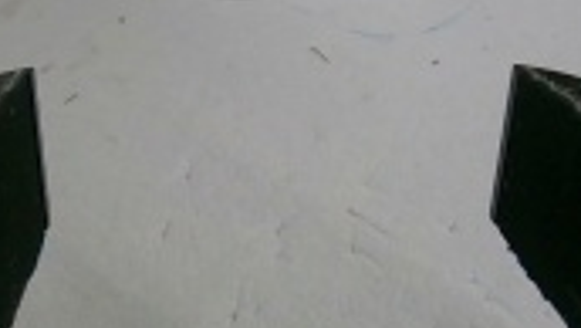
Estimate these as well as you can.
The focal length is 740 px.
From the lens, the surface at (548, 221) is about 4 in away.
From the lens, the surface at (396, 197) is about 8 in away.
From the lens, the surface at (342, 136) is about 8 in away.
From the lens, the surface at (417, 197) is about 8 in away.
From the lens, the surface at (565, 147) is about 4 in away.
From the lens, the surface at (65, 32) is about 9 in away.
